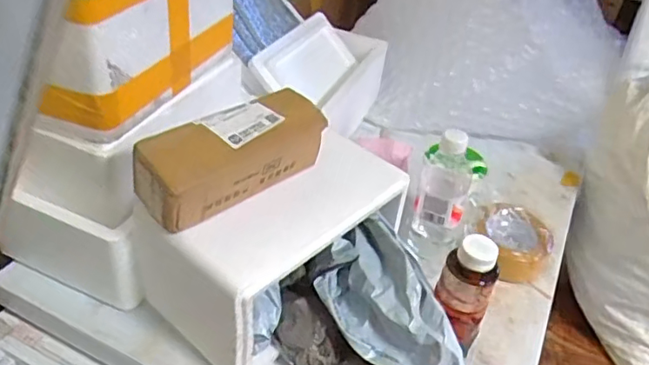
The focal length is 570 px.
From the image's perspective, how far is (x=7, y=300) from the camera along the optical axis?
0.734m

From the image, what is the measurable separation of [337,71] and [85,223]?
2.045 ft

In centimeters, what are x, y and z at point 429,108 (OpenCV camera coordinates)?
(18.9, -13.4, 102.2)

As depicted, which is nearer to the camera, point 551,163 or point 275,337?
point 275,337

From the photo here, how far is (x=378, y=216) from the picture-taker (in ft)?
2.216

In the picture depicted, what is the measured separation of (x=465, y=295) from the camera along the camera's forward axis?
605mm

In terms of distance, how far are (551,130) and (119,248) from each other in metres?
0.775

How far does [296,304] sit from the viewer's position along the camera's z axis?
684 millimetres

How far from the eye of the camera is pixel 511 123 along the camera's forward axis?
1.009m

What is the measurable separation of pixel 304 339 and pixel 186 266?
6.62 inches

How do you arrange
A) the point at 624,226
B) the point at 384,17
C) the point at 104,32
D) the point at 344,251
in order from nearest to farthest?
the point at 104,32
the point at 344,251
the point at 624,226
the point at 384,17

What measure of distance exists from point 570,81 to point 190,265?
98.3 cm

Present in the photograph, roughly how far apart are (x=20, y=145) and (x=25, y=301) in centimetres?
31.3

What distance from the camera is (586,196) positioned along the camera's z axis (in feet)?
3.299

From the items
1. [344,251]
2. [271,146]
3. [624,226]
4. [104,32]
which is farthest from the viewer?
[624,226]

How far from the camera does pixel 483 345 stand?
2.330 ft

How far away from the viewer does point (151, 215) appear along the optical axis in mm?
591

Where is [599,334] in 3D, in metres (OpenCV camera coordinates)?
(0.507, 0.279, 1.044)

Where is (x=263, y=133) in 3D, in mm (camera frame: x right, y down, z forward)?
(-63, -51, 586)

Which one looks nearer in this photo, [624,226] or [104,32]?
[104,32]

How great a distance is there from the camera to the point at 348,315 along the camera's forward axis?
0.665 meters

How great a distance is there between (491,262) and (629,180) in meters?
0.472
